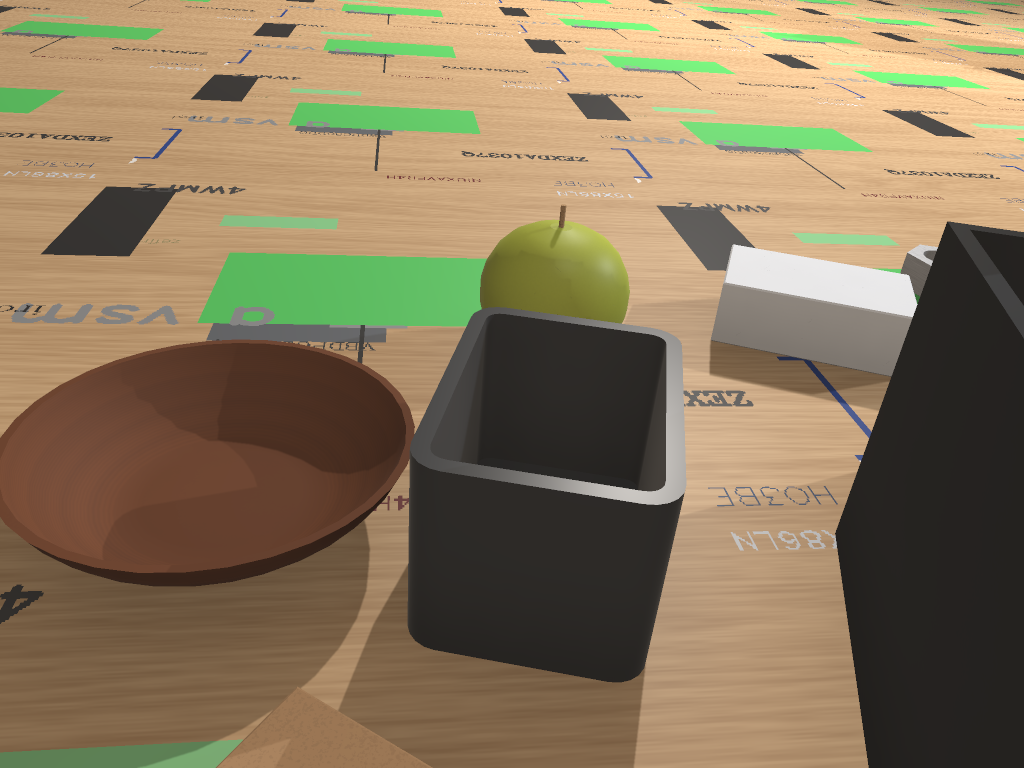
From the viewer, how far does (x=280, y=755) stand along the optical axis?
175mm

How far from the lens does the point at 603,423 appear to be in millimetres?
306

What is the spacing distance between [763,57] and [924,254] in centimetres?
90.7

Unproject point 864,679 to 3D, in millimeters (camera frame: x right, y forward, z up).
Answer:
(102, 237, -85)

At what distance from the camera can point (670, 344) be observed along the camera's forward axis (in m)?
0.280

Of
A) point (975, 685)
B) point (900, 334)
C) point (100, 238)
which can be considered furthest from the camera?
point (100, 238)

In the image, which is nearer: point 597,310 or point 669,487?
point 669,487

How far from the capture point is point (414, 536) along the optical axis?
22.6cm

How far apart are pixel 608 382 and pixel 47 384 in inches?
9.35

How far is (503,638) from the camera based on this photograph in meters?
0.236

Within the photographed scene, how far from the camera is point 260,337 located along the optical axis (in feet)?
1.306

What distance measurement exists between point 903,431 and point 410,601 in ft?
0.507

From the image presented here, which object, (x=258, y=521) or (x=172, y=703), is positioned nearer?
(x=172, y=703)

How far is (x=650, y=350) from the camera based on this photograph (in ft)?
0.945

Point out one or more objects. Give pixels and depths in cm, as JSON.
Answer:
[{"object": "bin", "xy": [542, 534], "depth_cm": 21.4}]

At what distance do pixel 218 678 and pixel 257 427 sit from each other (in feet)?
0.380

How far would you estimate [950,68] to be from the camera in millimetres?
1349

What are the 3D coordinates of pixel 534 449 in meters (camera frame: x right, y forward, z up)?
(0.009, 0.317, -0.025)
